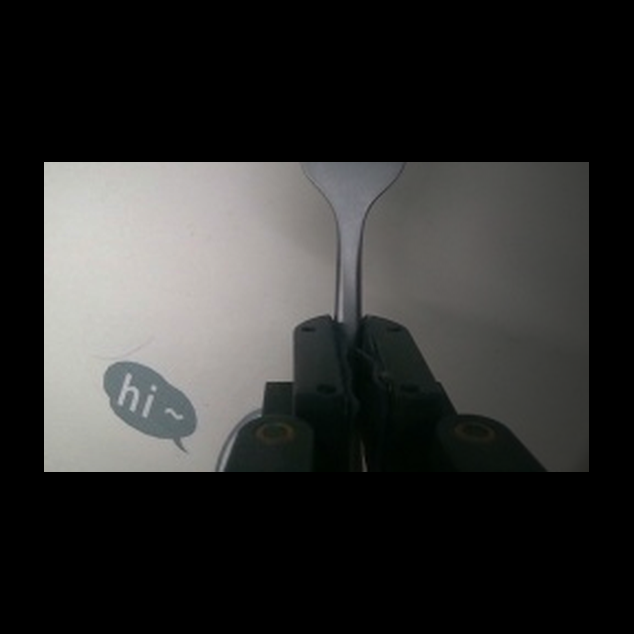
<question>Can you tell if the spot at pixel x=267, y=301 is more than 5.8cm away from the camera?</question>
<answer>Yes.</answer>
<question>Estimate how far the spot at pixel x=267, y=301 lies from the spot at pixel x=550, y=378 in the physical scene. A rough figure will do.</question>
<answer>About 8cm.</answer>
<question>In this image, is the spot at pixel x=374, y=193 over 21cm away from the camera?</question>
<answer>No.</answer>
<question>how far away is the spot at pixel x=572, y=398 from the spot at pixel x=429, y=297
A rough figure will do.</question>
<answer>About 4cm.</answer>
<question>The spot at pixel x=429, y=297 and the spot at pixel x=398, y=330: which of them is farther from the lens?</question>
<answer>The spot at pixel x=429, y=297.</answer>
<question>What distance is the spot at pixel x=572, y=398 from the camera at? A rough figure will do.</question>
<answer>About 12cm.</answer>
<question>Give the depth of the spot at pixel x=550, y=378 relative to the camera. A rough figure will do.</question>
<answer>About 12cm.</answer>
